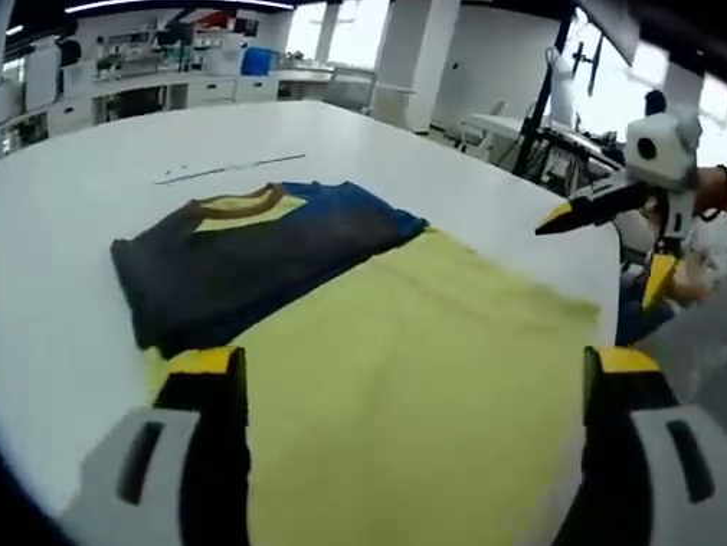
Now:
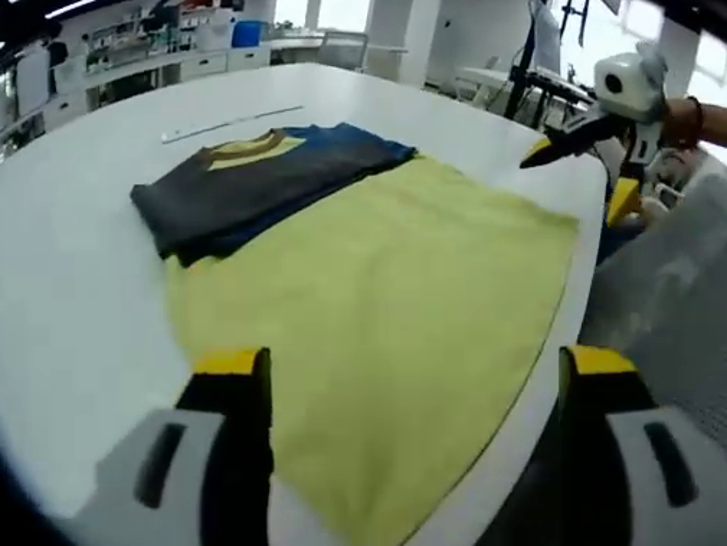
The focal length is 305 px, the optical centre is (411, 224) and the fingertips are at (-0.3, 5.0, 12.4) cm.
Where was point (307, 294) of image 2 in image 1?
[304, 412]
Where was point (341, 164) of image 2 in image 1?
[344, 240]
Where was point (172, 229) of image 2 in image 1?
[151, 311]
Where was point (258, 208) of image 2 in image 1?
[249, 292]
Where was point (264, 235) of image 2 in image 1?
[256, 329]
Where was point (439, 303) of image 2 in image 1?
[452, 422]
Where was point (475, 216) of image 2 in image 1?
[490, 309]
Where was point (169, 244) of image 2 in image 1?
[147, 332]
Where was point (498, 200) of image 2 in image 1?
[515, 287]
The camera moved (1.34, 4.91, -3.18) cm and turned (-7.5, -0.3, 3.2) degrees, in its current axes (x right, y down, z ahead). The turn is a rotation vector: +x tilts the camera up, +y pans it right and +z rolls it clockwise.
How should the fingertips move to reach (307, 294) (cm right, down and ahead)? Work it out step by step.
In image 1: (304, 412)
Lens distortion: too large to triangulate
Depth by eye: about 19.9 cm
Right of the camera: about -7.2 cm
Down from the camera: about 4.9 cm
Offset = (right, down, depth) - fingertips = (-7.2, 4.9, 19.9) - (-0.3, 5.0, 12.4) = (-6.9, -0.1, 7.5) cm
Would the fingertips close on that exact spot? no
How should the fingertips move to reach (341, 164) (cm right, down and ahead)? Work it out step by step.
In image 1: (344, 240)
Lens distortion: small
Without the rotation = (344, 240) rotated by (7.5, 0.3, -3.2) degrees = (345, 204)
Shift in y = 204 - 164 = 40 px
Pixels from centre = 204 - 224 = -20 px
Depth = (focal length * move down - pixels from centre * move ahead) / shift = (305 * 4.91 - (-20) * (-3.18)) / 40 = (1497.55 - 63.6) / 40 = 1433.95 / 40 = 35.8 cm
Right of the camera: about -8.5 cm
Down from the camera: about -7.2 cm
Offset = (right, down, depth) - fingertips = (-8.5, -7.2, 35.8) - (-0.3, 5.0, 12.4) = (-8.2, -12.2, 23.4) cm
Would the fingertips close on that exact spot? no
